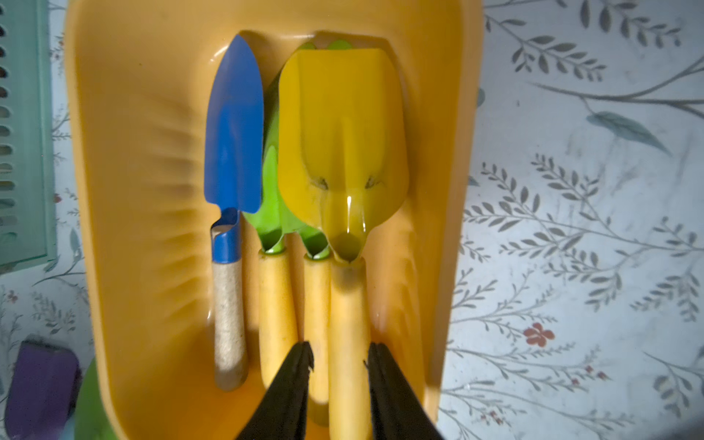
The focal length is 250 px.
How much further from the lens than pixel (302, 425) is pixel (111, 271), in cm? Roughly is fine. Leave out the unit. 5
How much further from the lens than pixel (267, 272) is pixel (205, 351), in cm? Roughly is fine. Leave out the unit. 4
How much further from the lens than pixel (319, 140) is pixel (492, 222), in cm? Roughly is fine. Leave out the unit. 3
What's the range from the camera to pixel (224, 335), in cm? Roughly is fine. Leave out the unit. 16
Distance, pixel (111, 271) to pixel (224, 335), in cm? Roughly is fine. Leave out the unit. 7
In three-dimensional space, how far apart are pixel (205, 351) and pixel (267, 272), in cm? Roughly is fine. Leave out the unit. 9
